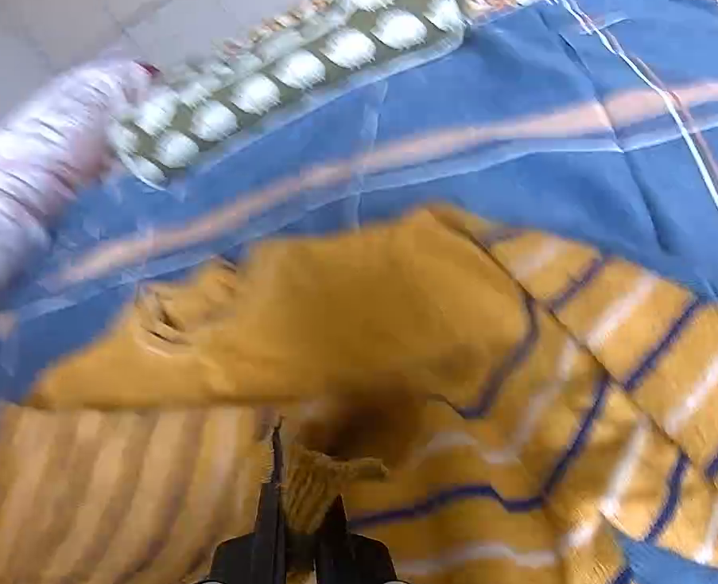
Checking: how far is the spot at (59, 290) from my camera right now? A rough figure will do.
43 cm, roughly.

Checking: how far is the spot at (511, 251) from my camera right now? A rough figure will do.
20 cm, roughly.

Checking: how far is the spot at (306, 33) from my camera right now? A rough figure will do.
42 cm, roughly.

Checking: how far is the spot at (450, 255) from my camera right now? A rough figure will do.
22 cm, roughly.

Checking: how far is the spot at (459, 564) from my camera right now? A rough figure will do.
13 cm, roughly.

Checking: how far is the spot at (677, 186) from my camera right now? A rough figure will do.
21 cm, roughly.

